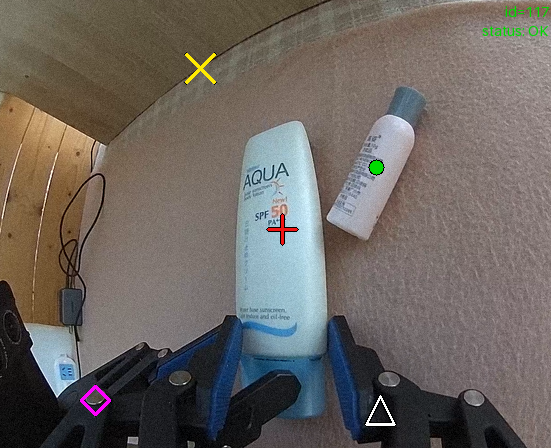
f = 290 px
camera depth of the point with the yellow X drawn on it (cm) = 27.9
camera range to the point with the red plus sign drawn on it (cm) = 12.6
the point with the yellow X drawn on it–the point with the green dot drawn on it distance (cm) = 25.7
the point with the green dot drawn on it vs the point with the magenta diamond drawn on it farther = point with the green dot drawn on it
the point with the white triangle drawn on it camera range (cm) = 6.3
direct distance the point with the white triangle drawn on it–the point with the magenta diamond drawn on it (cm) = 8.2
